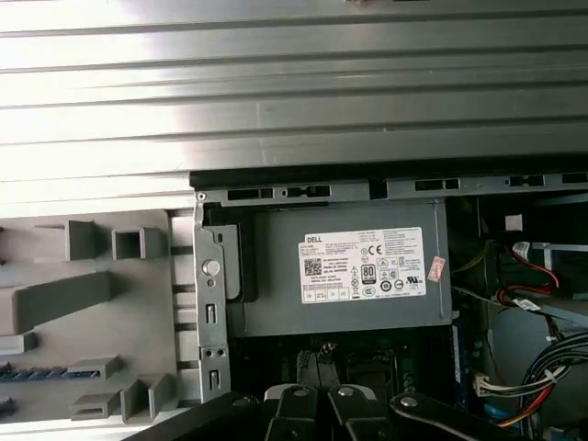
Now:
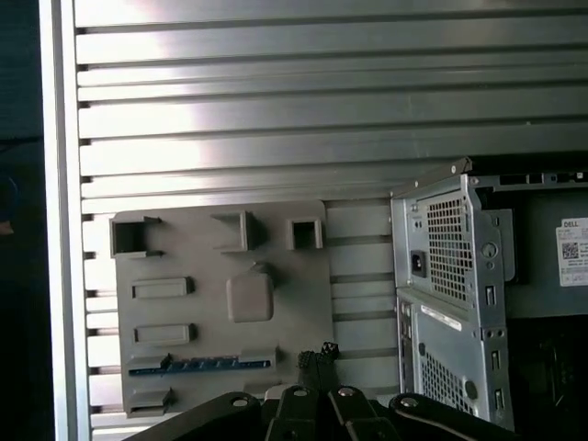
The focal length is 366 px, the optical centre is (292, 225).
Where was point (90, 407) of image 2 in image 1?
out of view
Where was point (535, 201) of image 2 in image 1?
[277, 216]
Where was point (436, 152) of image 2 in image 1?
[283, 160]
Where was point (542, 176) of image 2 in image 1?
[273, 191]
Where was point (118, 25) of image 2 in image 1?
out of view
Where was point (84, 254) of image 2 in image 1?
out of view
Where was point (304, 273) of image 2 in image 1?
[145, 282]
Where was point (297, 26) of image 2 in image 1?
[144, 33]
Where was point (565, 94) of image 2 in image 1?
[417, 100]
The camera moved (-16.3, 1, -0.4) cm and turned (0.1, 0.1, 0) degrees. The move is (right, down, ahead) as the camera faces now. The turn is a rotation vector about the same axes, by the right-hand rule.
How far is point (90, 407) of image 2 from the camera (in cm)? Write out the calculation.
Same point in image 1: out of view, so can't triangulate
Depth ≈ 37.2 cm
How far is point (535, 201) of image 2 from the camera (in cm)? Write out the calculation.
Same point in image 1: (277, 216)
Lens distortion: small
With the camera's turn undone = (277, 216) rotated by (-0.1, -0.1, 0) degrees = (276, 217)
Shift in x = 276 − 535 = -259 px
Pixels from centre = 276 − 292 = -16 px
Depth = (focal length × move right − pixels from centre × move ahead) ÷ shift = (366 × (-16.3) − (-16) × (-0.4)) ÷ (-259) = (-5965.8 − 6.4) ÷ (-259) = -5972.2 ÷ (-259) = 23.1 cm
